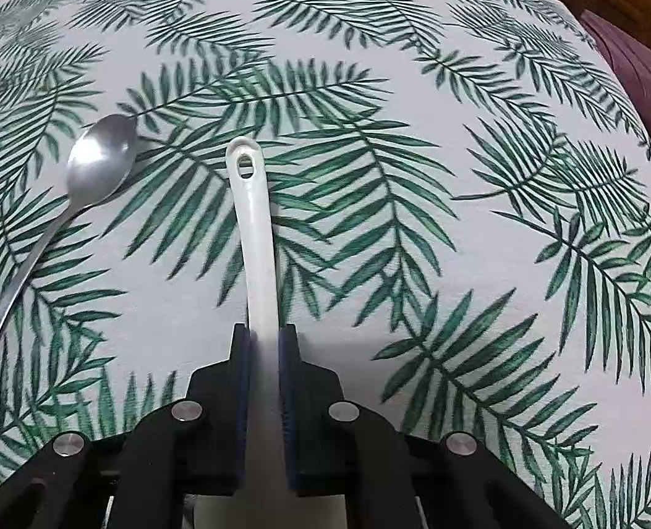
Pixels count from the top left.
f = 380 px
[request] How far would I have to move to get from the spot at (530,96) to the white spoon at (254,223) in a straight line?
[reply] 230 mm
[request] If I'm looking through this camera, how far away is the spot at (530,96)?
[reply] 234 mm
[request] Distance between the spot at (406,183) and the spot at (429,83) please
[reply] 96 mm
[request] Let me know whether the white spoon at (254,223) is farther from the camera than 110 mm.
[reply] yes
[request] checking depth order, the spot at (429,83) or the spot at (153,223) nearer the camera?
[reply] the spot at (153,223)
